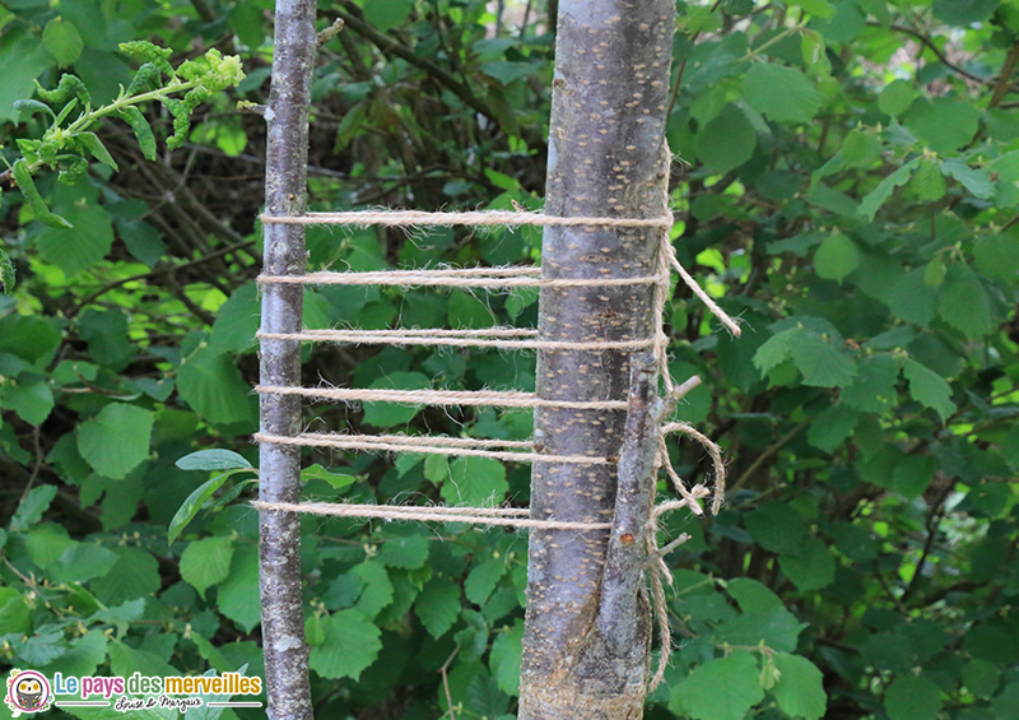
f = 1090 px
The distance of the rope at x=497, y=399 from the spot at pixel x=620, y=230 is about 0.119 metres.
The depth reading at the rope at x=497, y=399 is 0.621 metres.
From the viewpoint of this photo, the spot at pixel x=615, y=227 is 0.599 metres away.
